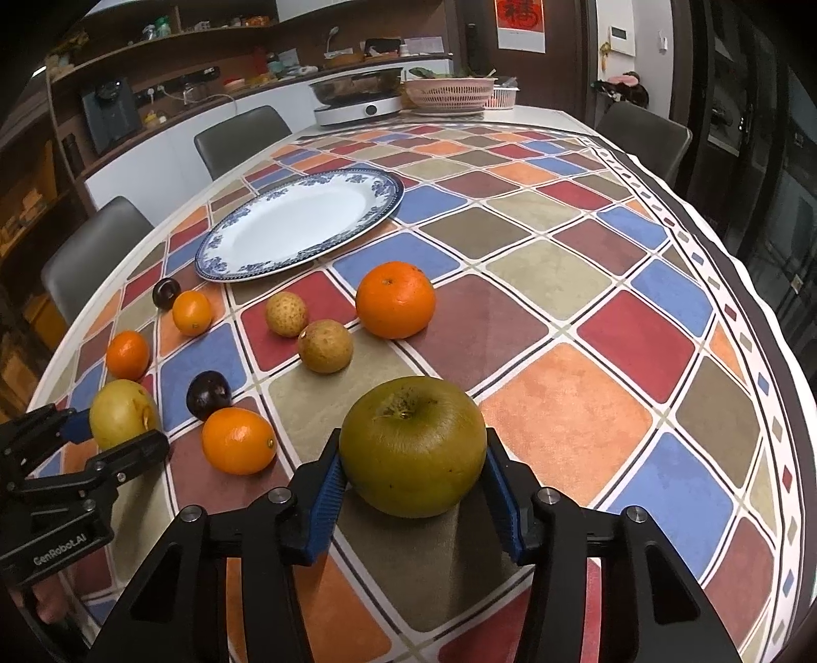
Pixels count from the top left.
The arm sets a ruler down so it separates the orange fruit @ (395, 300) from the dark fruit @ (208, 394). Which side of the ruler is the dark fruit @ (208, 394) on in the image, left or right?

left

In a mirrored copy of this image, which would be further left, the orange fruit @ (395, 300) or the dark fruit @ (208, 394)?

the orange fruit

